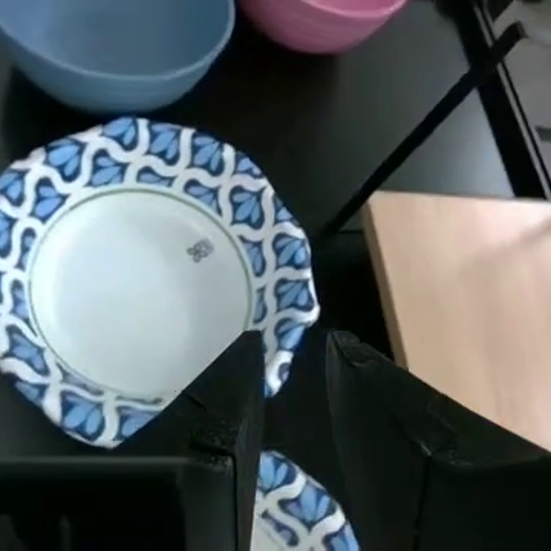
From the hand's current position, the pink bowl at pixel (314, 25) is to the right.
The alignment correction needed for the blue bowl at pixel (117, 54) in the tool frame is 11.1 centimetres left and 7.8 centimetres up.
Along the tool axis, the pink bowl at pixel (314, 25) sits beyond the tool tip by 30.9 centimetres.
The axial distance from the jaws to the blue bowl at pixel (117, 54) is 28.7 centimetres.
